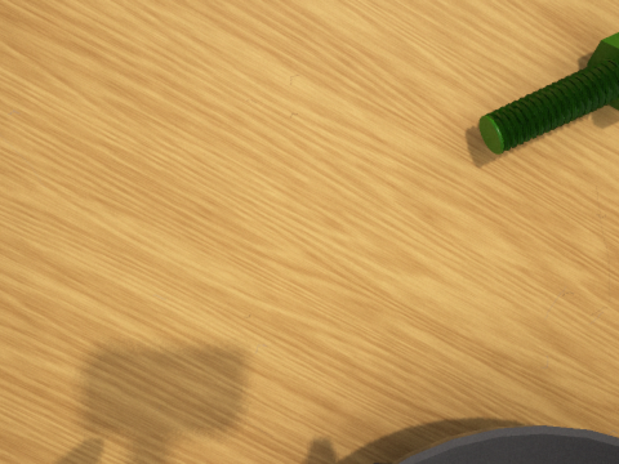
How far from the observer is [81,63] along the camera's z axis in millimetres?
196

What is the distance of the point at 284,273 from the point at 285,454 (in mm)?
79

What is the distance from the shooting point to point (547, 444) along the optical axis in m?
0.21

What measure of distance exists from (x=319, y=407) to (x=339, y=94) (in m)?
0.13

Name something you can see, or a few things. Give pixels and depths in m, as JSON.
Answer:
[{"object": "bolt", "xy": [611, 77], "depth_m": 0.195}]

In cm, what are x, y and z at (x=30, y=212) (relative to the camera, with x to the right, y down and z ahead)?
(-10.9, -0.8, 20.4)

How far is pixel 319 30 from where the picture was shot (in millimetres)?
202

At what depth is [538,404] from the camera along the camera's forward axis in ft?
0.78

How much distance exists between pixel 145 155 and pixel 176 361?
0.278 feet

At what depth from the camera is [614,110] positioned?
0.713 ft

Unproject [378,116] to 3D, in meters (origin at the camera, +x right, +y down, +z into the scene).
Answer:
(0.026, -0.044, 0.210)

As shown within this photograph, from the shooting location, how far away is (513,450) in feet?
0.73

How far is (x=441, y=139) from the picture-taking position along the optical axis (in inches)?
8.40

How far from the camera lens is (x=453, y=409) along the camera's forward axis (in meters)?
0.23

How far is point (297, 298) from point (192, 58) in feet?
0.33
